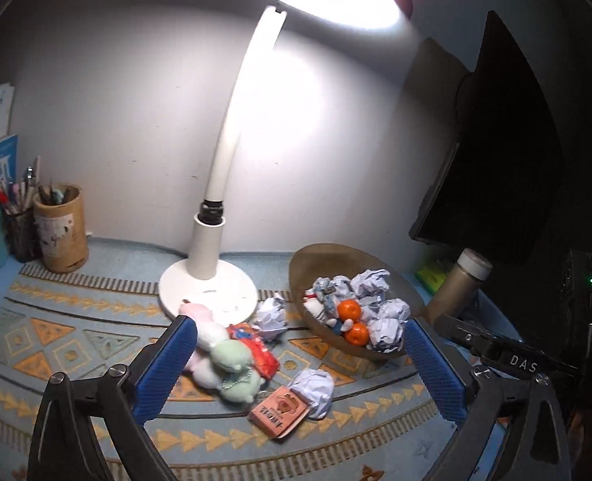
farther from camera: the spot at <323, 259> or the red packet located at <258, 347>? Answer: the spot at <323, 259>
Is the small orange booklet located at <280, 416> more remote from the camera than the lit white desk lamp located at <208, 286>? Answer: no
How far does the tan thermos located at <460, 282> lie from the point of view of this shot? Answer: 38.1 centimeters
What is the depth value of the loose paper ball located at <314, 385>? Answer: 26.8 centimeters
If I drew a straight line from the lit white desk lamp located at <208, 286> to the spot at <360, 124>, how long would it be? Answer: 37.8 centimeters
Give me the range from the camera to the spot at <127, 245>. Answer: 38.8 centimeters
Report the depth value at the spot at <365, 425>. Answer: 25.7 centimeters
